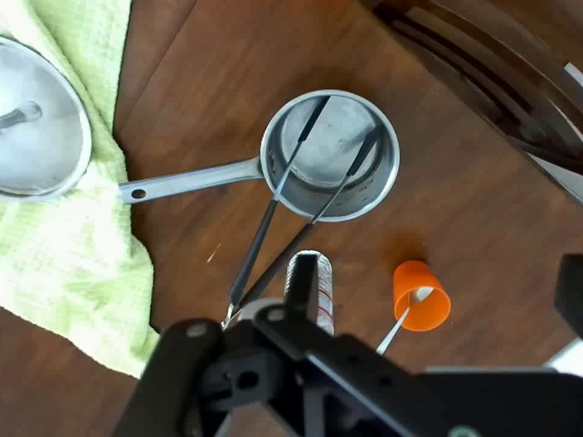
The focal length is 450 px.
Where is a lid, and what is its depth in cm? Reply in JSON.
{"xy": [27, 128], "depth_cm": 51.8}
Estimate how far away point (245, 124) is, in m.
0.55
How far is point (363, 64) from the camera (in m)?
0.53
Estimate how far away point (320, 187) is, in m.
0.58
